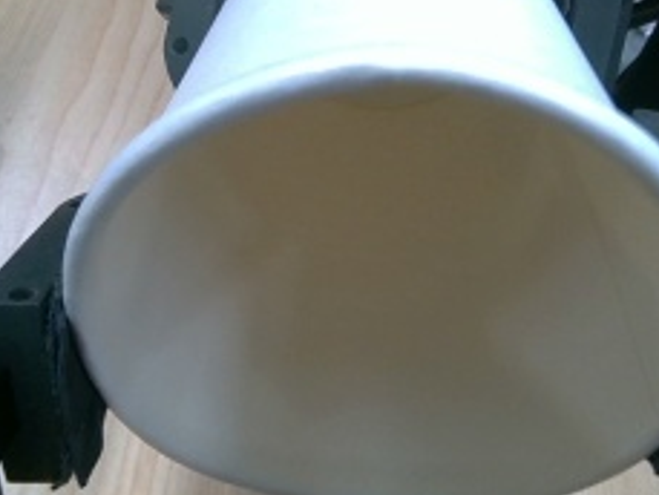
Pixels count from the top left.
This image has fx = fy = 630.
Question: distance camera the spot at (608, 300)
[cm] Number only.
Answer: 7.6

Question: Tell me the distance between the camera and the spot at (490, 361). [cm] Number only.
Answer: 8.7

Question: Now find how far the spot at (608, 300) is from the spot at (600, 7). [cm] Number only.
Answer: 5.8

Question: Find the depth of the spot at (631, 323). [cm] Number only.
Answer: 7.3

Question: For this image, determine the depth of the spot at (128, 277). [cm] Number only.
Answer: 7.2

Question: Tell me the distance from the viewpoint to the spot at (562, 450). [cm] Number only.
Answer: 7.8

